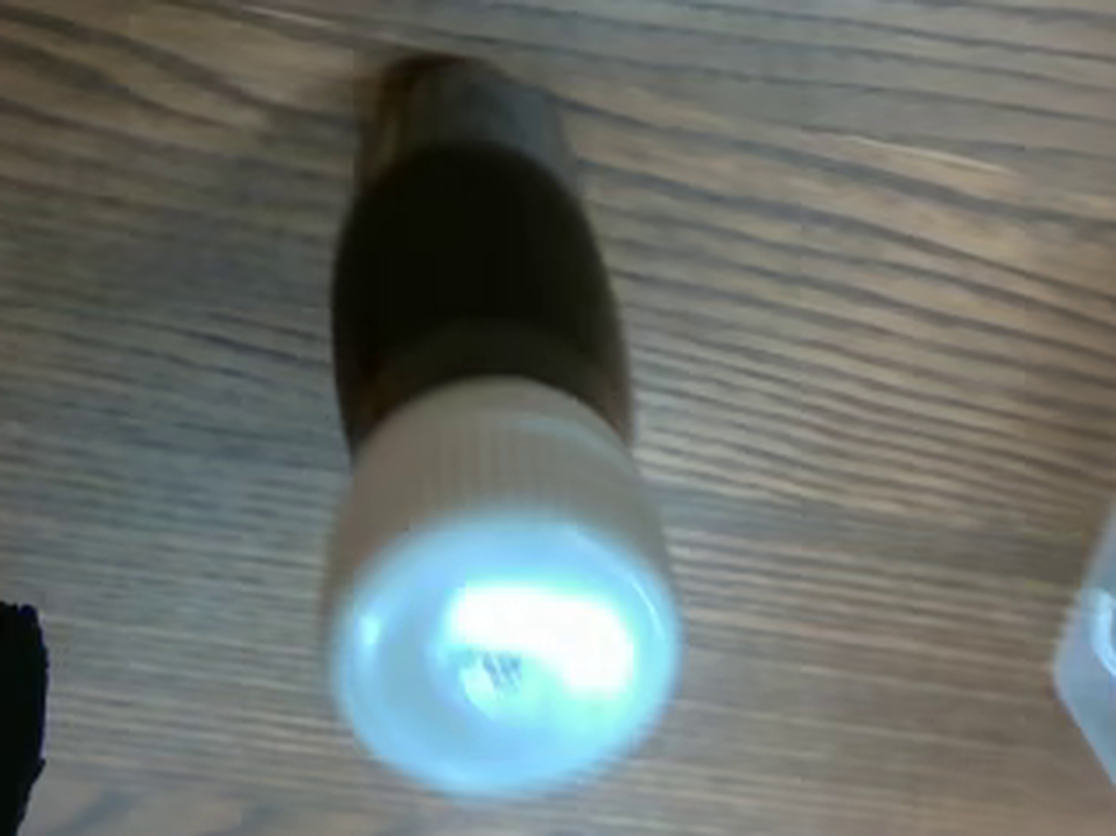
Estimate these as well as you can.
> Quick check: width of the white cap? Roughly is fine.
Close to 27 mm.
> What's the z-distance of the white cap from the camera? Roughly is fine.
Approximately 87 mm.
